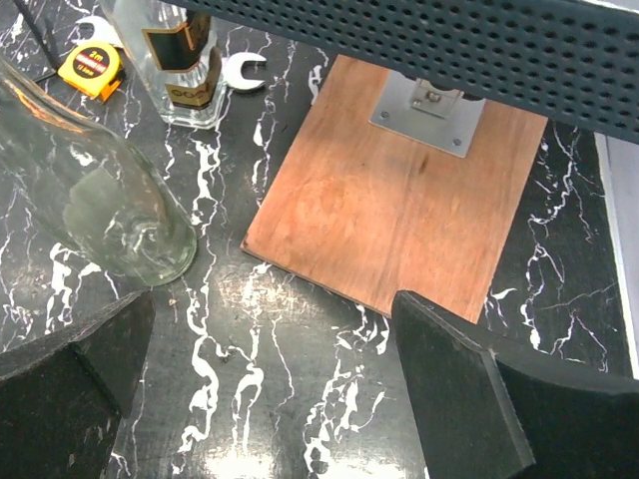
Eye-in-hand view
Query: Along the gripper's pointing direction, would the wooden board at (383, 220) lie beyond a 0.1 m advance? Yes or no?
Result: yes
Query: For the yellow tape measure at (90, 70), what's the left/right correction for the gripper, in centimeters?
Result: 19 cm to the left
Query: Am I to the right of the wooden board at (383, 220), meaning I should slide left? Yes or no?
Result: no
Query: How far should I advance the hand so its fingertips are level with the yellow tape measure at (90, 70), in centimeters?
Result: 35 cm
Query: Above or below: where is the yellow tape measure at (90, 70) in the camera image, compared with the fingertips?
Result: above
